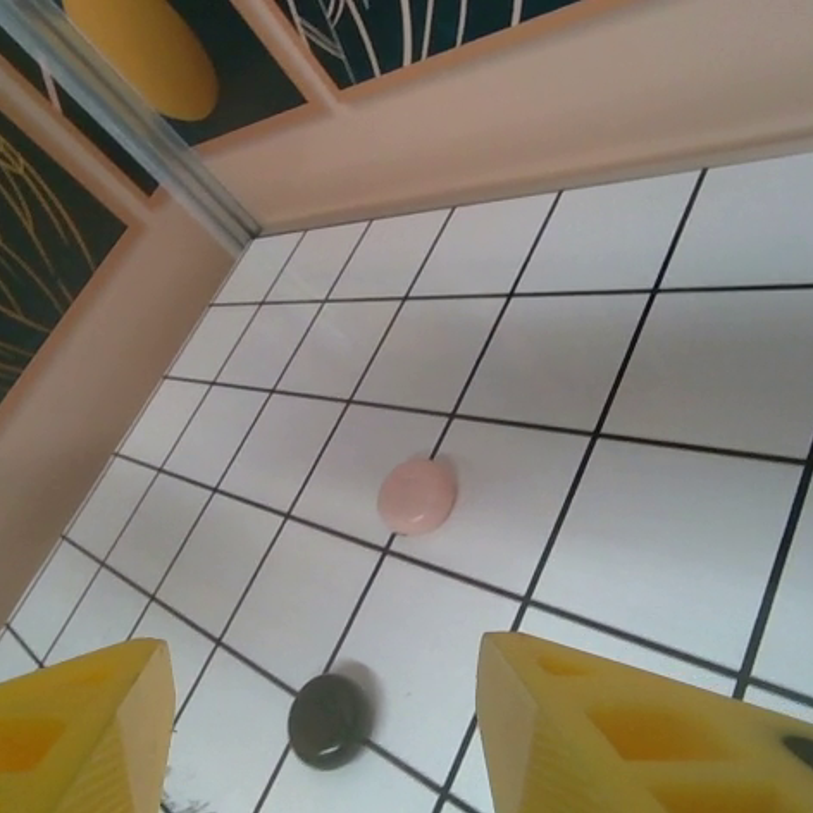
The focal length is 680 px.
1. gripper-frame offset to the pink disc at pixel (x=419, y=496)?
6.2 cm right, then 15.0 cm down, then 27.6 cm forward
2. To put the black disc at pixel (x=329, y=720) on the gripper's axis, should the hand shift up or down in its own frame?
down
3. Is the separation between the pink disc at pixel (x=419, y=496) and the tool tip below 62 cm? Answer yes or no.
yes
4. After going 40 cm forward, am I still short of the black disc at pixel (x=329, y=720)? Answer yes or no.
no
